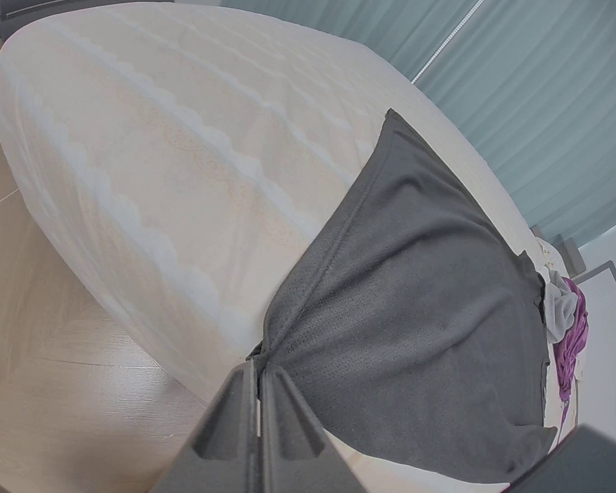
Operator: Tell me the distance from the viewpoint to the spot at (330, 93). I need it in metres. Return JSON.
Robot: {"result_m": 0.293}
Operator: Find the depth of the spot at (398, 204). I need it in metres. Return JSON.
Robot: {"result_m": 0.214}
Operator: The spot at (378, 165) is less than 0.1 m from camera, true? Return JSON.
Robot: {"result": false}
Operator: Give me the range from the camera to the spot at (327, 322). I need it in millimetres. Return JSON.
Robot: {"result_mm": 128}
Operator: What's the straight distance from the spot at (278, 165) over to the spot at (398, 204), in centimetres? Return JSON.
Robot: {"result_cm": 11.8}
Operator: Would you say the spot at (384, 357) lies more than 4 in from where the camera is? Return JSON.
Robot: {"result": true}
